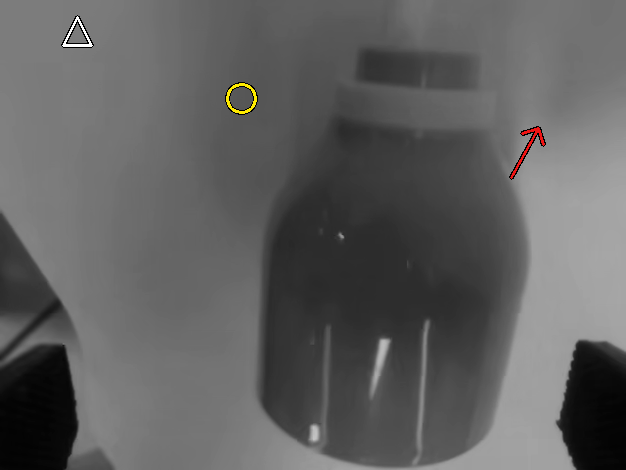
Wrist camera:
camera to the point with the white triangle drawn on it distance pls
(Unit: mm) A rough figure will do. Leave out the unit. 182
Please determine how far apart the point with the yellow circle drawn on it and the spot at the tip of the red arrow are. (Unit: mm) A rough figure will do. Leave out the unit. 106
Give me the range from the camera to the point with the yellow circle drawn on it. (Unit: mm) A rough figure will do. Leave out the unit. 181
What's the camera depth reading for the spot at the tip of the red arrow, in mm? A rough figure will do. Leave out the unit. 171
